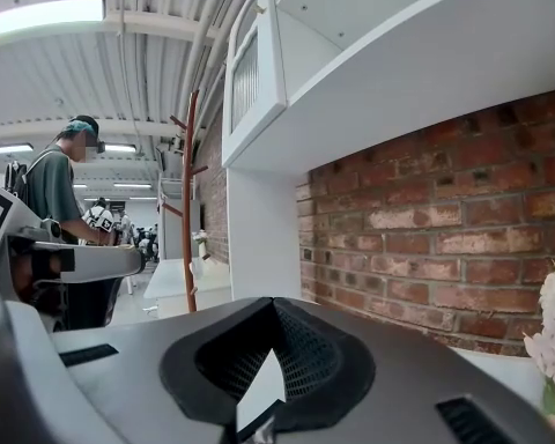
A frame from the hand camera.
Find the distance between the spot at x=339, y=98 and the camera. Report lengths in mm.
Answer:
191 millimeters
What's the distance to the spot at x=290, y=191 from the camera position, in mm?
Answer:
552 millimeters
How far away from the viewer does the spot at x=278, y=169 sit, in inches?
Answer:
19.0 inches
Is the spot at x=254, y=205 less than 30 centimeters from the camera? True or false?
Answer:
False
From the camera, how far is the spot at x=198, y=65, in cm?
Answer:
130.1 centimeters
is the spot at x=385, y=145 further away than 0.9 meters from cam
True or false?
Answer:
False
